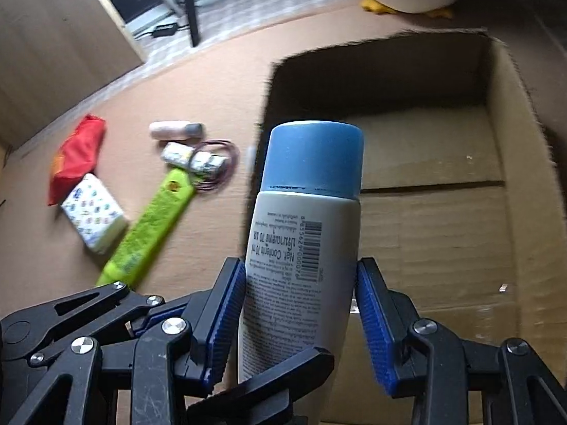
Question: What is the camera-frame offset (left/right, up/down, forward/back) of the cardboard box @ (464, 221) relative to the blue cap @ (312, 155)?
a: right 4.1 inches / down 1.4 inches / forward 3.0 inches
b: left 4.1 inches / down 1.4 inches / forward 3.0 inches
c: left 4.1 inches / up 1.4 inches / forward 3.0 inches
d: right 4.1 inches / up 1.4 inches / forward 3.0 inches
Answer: a

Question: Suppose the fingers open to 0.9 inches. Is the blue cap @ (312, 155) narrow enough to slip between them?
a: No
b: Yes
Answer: a

